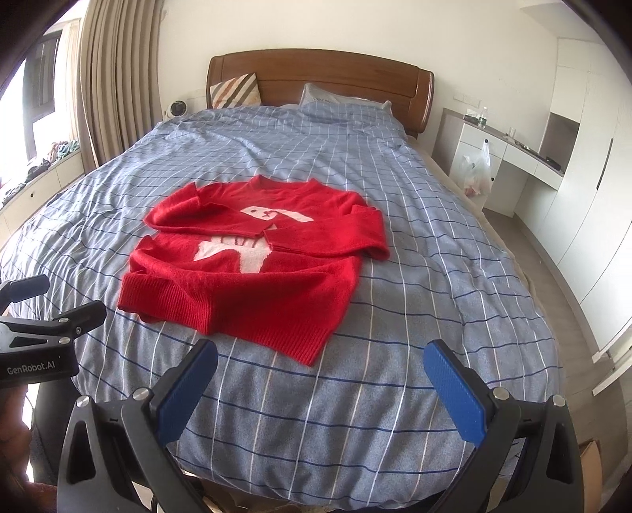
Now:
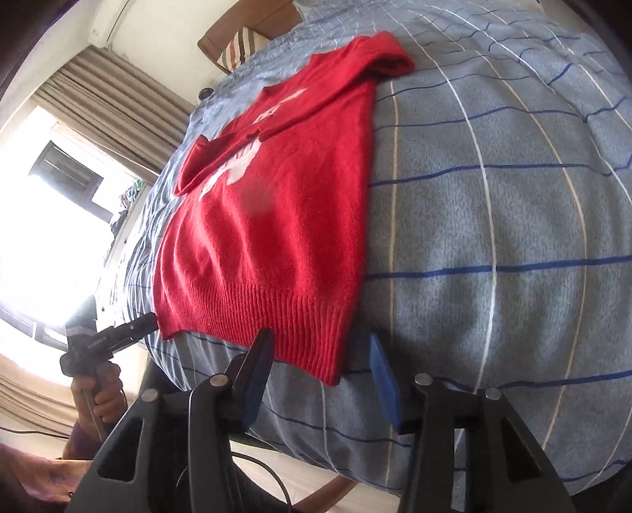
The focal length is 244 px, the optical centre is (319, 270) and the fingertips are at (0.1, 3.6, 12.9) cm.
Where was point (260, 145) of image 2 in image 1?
[269, 253]
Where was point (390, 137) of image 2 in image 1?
[368, 312]
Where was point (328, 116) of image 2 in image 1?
[328, 268]
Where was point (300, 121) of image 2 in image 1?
[305, 255]
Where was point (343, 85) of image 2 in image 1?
[344, 250]
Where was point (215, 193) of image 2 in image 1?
[221, 270]
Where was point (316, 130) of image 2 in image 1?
[317, 273]
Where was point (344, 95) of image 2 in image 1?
[342, 258]
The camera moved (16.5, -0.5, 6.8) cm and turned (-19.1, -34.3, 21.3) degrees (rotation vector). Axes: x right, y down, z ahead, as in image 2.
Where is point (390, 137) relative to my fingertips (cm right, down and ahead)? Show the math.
Match in image 1: (368, 312)
Lens distortion: large, but it has little effect on this depth
With the camera's turn undone = (368, 312) rotated by (19.1, 34.3, -21.3) degrees = (569, 163)
Disparity in x = 569 - 390 = 179 px
Pixels from centre = 569 - 319 = 250 px
Depth = (focal length · move right - pixels from centre · move ahead) / disparity = (244 · 16.5 - 250 · 6.8) / 179 = (4026 - 1700) / 179 = 2326 / 179 = 13.0 cm
Right of the camera ≈ 4.4 cm
Down from the camera ≈ -8.3 cm
From the fingertips = (right, down, depth) - fingertips = (4.4, -8.3, 13.0) - (0.1, 3.6, 12.9) = (4.3, -11.9, 0.1) cm
If I closed now, would that point be between the fingertips? no
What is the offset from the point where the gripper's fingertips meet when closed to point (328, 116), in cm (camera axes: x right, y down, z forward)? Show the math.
Match in image 1: (328, 268)
Lens distortion: large, but it has little effect on this depth
With the camera's turn undone = (328, 268) rotated by (19.1, 34.3, -21.3) degrees = (483, 133)
Disparity in x = 483 - 328 = 155 px
Pixels from centre = 483 - 319 = 164 px
Depth = (focal length · move right - pixels from centre · move ahead) / disparity = (244 · 16.5 - 164 · 6.8) / 155 = (4026 - 1115.2) / 155 = 2910.8 / 155 = 18.8 cm
Right of the camera ≈ 0.8 cm
Down from the camera ≈ -14.0 cm
From the fingertips = (right, down, depth) - fingertips = (0.8, -14.0, 18.8) - (0.1, 3.6, 12.9) = (0.7, -17.6, 5.9) cm
If I closed now, would that point be between the fingertips? no
